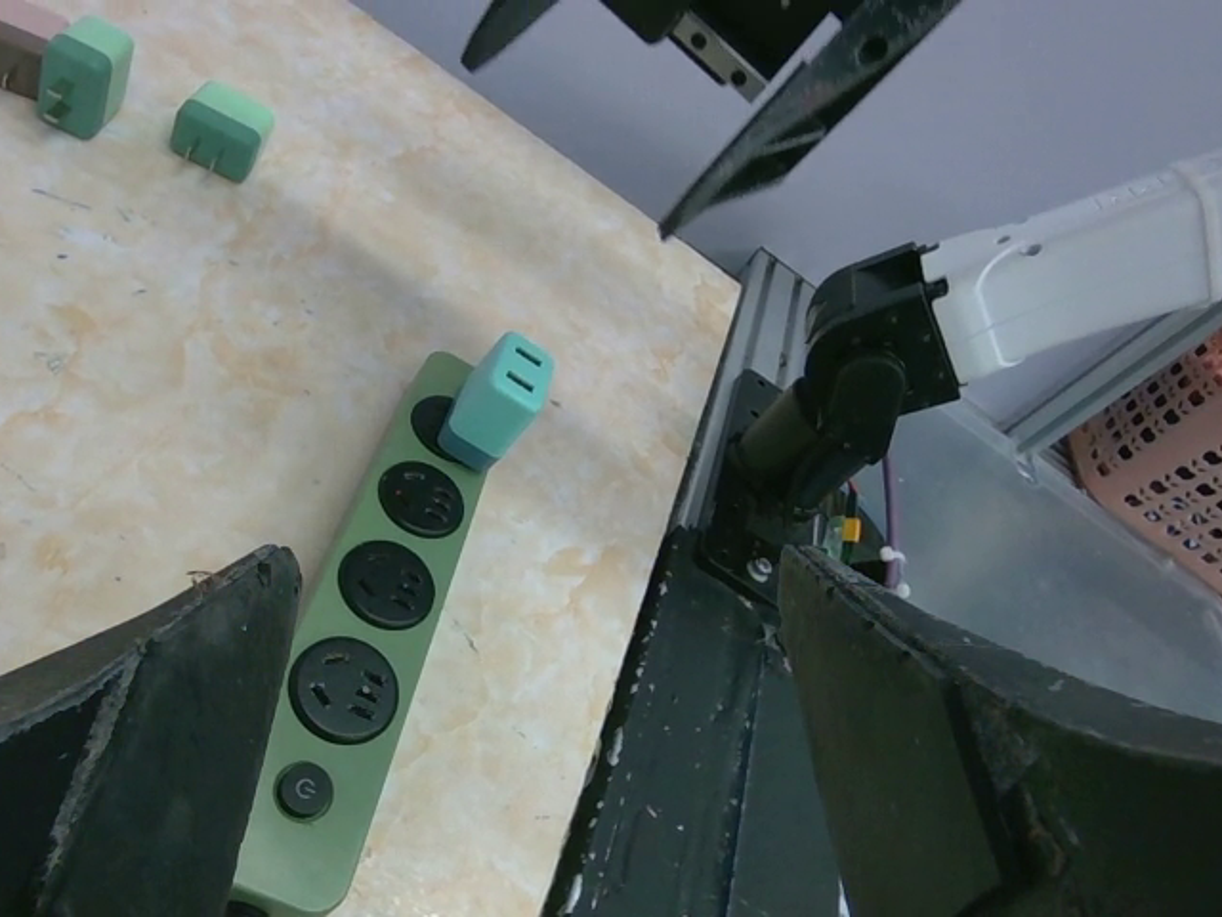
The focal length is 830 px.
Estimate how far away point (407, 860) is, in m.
0.274
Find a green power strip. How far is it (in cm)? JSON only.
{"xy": [377, 591], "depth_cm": 29.5}
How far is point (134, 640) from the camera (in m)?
0.098
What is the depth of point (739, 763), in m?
0.367
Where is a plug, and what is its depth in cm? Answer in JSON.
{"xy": [501, 396], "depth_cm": 32.5}
